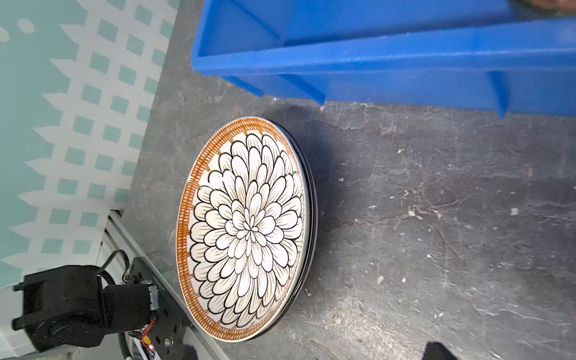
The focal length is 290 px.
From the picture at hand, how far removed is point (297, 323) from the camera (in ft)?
0.885

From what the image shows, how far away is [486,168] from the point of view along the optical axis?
185 millimetres

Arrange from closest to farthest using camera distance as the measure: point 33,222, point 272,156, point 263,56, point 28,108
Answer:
point 263,56
point 272,156
point 28,108
point 33,222

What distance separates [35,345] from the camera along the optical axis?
13.47 inches

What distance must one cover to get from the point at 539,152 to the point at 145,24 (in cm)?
72.4

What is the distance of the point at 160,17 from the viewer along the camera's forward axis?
2.205 feet

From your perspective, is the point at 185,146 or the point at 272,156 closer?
the point at 272,156

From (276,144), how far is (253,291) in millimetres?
141

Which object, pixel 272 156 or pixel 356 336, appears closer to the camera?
pixel 356 336

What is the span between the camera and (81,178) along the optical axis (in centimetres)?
64.2

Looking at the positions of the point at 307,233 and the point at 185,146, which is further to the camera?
the point at 185,146

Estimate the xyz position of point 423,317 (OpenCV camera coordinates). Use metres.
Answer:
(0.097, 0.091, 0.194)

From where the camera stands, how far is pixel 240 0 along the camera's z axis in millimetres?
306

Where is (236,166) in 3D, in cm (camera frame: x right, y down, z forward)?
(-5.8, -1.4, 34.6)

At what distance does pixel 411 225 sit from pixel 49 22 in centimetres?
68.4

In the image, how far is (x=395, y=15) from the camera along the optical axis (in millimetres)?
250

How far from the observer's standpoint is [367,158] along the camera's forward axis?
0.823ft

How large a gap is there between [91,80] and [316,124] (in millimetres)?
537

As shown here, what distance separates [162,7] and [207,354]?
65.4cm

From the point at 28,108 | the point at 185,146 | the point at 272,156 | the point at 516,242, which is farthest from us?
the point at 28,108

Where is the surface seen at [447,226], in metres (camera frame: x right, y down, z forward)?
(0.113, 0.031, 0.195)

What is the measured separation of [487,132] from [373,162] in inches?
3.34

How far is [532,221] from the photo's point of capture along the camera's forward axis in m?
0.163
